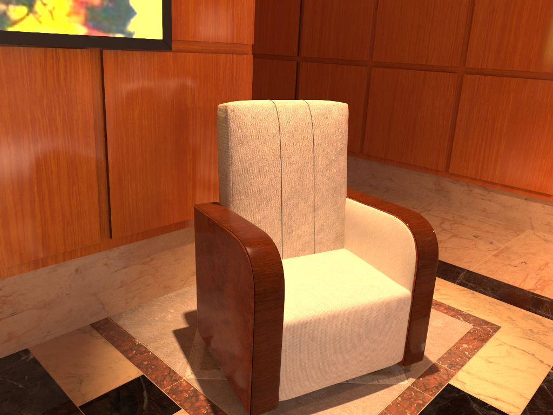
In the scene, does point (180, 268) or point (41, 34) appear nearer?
point (41, 34)

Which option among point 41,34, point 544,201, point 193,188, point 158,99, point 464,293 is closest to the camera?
point 41,34

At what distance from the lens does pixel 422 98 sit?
3.80 metres

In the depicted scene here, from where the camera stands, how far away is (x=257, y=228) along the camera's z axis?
1.54m

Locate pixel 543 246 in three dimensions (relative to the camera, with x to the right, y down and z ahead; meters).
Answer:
(1.75, 0.38, 3.14)

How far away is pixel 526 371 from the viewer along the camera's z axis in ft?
6.12

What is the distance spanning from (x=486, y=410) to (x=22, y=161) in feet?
5.95

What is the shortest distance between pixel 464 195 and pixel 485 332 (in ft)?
5.93

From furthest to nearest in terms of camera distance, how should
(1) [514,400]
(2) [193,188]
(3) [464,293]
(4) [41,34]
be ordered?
(3) [464,293] → (2) [193,188] → (1) [514,400] → (4) [41,34]

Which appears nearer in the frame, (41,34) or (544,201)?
(41,34)

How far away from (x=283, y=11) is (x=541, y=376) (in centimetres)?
381

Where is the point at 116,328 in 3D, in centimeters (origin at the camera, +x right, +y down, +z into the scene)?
(-67, 59, 200)

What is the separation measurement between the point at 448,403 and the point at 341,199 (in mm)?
839

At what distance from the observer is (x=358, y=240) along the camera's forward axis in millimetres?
1943

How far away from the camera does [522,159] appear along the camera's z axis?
335 centimetres

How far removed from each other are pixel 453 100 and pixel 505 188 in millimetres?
757

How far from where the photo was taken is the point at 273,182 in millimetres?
1805

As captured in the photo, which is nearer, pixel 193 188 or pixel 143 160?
pixel 143 160

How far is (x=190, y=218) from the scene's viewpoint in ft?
7.36

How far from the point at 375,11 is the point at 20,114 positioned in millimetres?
3144

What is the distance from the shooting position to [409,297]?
67.1 inches

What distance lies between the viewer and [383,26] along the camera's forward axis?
12.9ft

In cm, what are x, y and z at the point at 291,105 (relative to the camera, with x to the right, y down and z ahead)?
(6, -32, 184)
